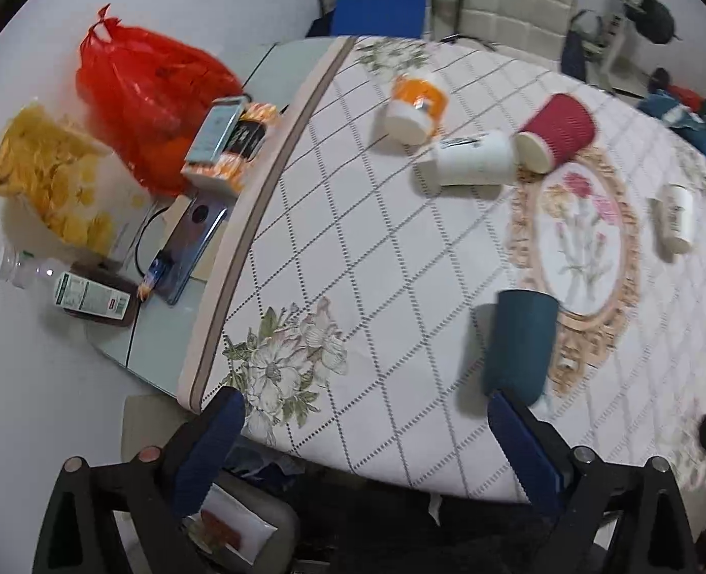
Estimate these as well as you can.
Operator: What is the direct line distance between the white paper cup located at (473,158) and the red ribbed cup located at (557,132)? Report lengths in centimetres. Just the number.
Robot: 12.9
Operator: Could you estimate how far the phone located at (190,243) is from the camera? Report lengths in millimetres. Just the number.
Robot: 390
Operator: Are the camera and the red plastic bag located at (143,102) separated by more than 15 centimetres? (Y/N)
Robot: Y
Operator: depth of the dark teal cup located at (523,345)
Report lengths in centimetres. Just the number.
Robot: 24.3
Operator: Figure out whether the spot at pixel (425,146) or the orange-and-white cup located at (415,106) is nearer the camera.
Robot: orange-and-white cup located at (415,106)
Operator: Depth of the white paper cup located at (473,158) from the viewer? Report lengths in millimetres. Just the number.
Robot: 300
